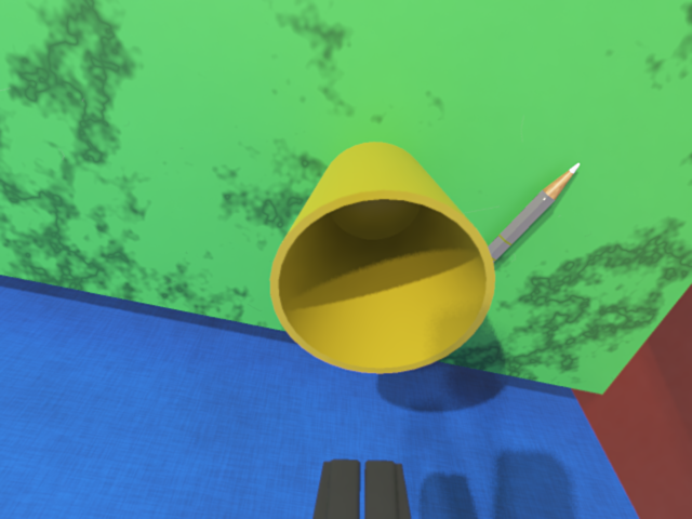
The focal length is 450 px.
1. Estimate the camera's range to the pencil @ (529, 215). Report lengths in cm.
That's 22.9 centimetres.
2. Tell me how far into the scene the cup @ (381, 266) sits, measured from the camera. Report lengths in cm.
Somewhere near 22.6 centimetres.
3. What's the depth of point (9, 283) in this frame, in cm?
Roughly 30.9 centimetres from the viewpoint.
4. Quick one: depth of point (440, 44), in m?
Roughly 0.196 metres from the viewpoint.
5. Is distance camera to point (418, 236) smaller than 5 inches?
No
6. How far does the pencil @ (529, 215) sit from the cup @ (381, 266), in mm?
Estimated: 81 millimetres.
